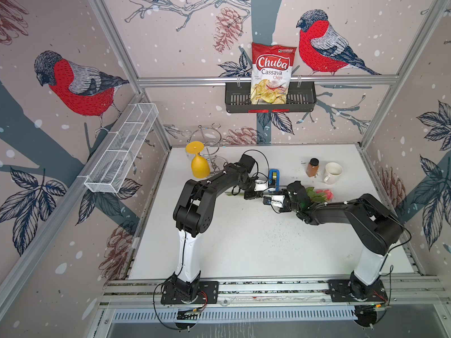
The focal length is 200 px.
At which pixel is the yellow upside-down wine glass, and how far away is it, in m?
(200, 166), 0.932 m
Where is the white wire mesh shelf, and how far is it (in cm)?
(108, 173), 71.7 cm
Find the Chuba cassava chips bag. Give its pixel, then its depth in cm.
(271, 65), 84.4 cm
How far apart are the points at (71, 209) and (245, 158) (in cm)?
56.8
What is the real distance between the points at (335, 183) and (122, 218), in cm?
100.0
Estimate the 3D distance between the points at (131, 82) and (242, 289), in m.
0.997
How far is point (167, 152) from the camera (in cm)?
126.9
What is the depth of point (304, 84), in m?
0.939
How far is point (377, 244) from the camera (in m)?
0.483
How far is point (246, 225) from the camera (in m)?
0.915
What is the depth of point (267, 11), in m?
0.783
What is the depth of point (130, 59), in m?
0.876
